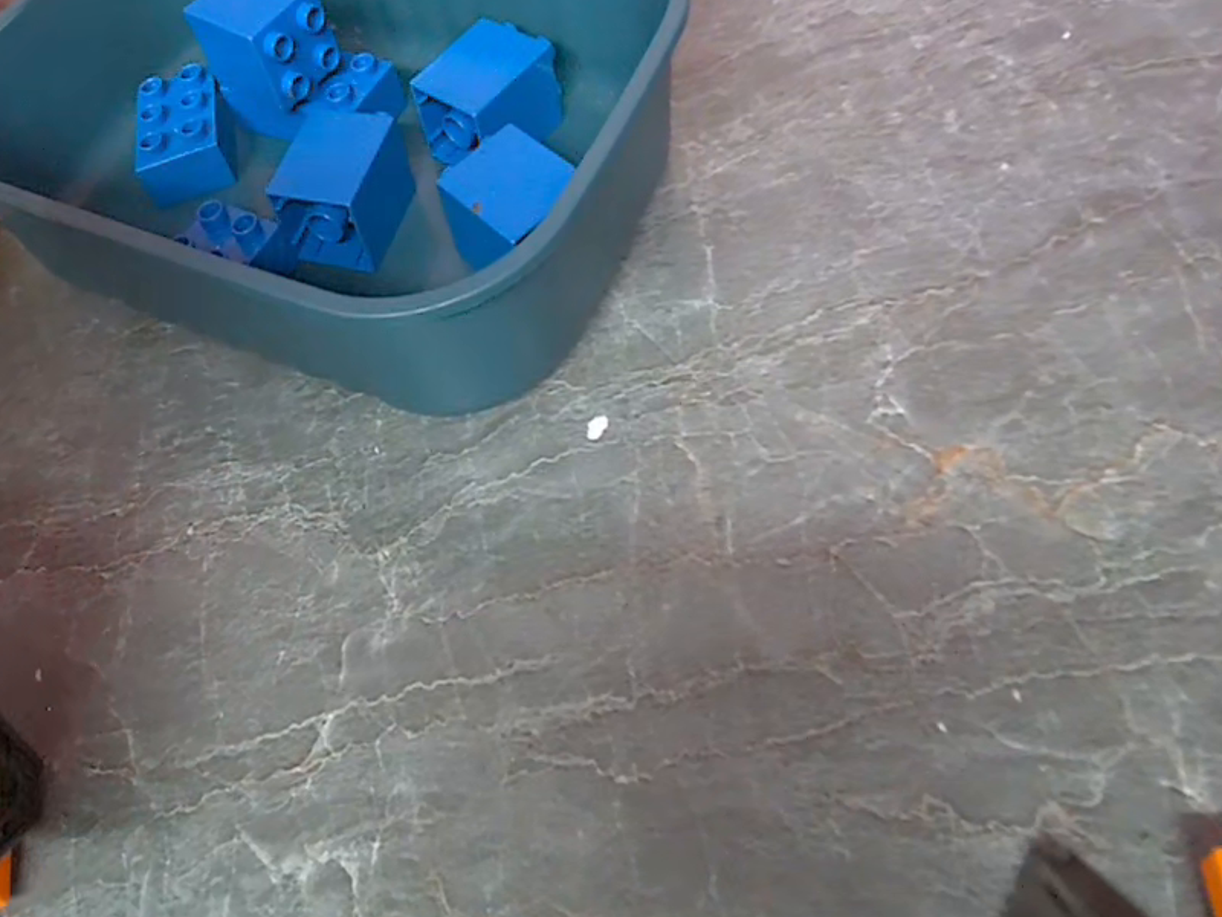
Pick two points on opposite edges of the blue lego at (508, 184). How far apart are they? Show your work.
Real span ≈ 3.8 cm
Opposite edges: (451, 233), (549, 150)
Span in pixels = sqrt((549 - 451)^2 + (233 - 150)^2) = 128 px
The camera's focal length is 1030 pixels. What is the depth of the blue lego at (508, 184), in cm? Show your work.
Depth = focal length * real span / span in pixels = 1030 * 3.8 / 128 = 30.6 cm
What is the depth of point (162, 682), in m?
0.281
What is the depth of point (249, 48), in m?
0.354
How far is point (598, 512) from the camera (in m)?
0.282
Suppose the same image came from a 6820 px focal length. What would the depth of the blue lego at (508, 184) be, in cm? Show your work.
Depth = focal length * real span / span in pixels = 6820 * 3.8 / 128 = 202.5 cm
